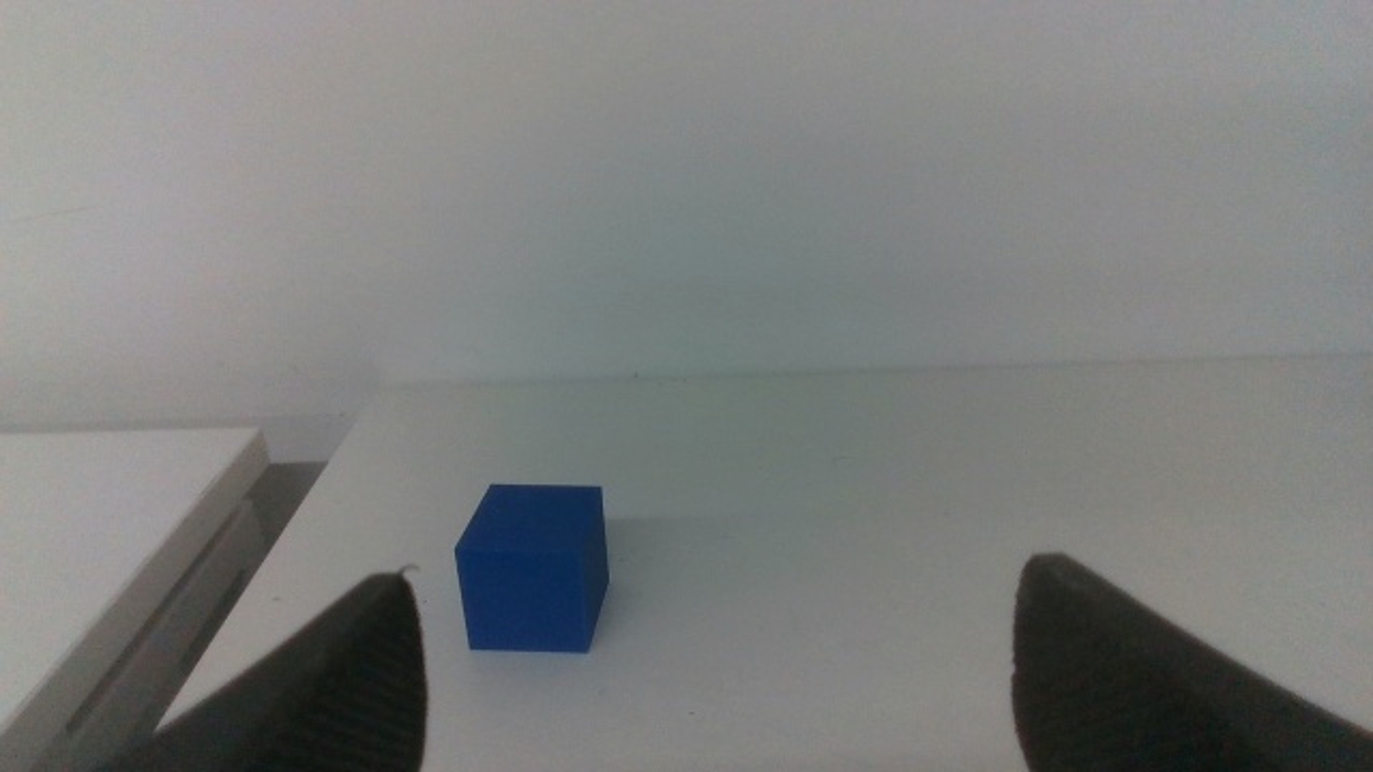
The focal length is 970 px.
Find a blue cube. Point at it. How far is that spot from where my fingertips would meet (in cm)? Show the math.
Where the fingertips would meet: at (727, 624), depth: about 11.9 cm
Blue cube: at (530, 545), depth: about 38.4 cm
Ahead = object depth - fingertip depth = 38.4 - 11.9 = 26.5 cm
Right of the fingertips: about -6.9 cm
Down from the fingertips: about 3.3 cm
Straight-line distance = sqrt(ahead^2 + right^2 + down^2) = sqrt(26.5^2 + (-6.9)^2 + 3.3^2) = 27.6 cm
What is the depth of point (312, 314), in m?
0.626
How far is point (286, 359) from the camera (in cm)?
64.0
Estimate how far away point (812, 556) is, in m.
0.461
